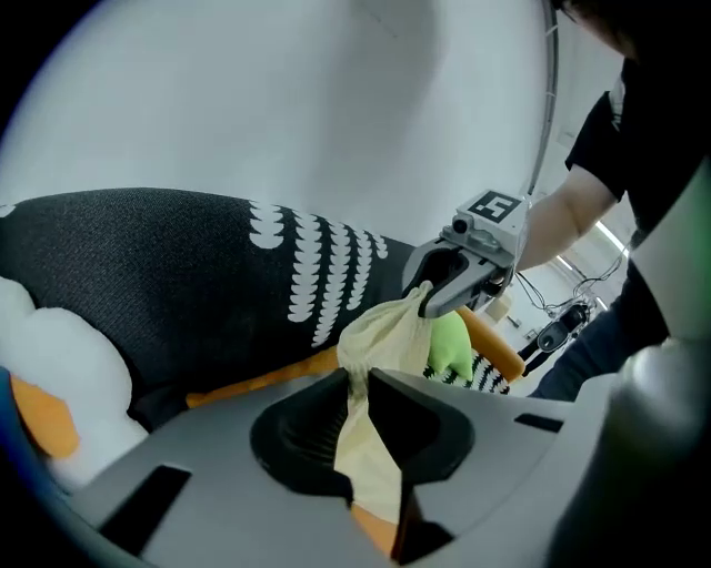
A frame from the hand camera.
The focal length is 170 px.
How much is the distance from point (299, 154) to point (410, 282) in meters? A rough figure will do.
approx. 0.24 meters
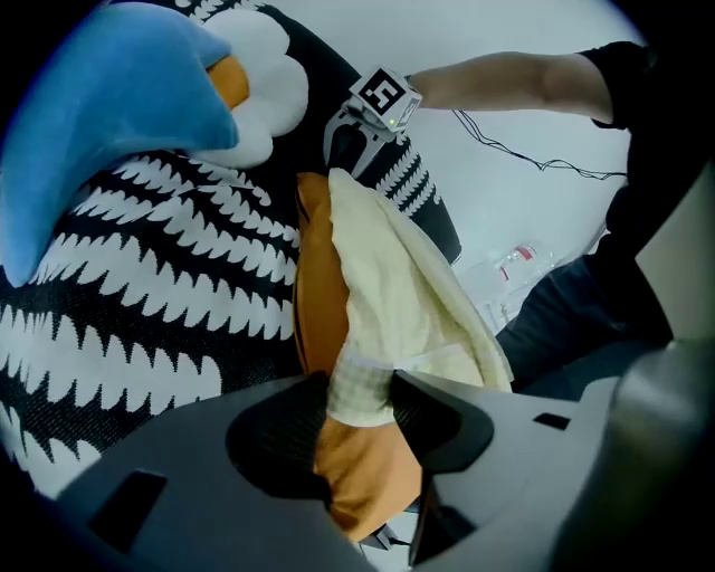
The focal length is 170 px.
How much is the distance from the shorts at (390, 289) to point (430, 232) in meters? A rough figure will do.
approx. 0.61 meters
